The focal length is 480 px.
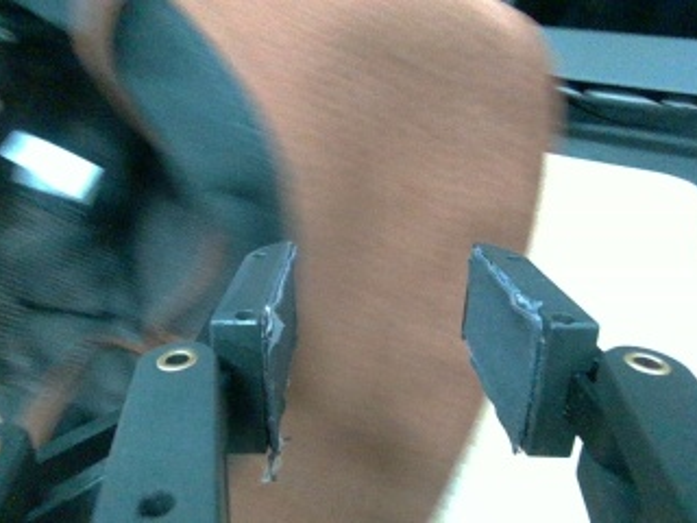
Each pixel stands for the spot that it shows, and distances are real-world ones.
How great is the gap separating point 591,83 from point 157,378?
2.255 m

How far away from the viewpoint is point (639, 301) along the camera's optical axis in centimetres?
36.1

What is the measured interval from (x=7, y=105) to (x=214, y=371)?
16.6 centimetres

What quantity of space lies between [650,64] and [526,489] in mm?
1663

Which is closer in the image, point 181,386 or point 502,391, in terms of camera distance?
point 181,386

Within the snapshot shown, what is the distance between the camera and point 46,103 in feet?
0.576

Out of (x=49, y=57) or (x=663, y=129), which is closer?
(x=49, y=57)

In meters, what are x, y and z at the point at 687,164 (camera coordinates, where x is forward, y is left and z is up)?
(1.600, -1.127, 0.323)

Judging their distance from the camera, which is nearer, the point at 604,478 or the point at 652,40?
the point at 604,478

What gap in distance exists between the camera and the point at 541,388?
0.247ft

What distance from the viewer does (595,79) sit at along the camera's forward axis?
1.590 metres

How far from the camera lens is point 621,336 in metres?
0.337

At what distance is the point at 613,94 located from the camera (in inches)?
76.35

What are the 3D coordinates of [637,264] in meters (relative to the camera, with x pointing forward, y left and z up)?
(0.389, -0.234, -0.003)

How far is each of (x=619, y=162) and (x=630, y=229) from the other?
1422mm

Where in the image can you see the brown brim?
[386,219]

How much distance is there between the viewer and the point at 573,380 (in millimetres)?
74

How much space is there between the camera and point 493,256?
0.097m
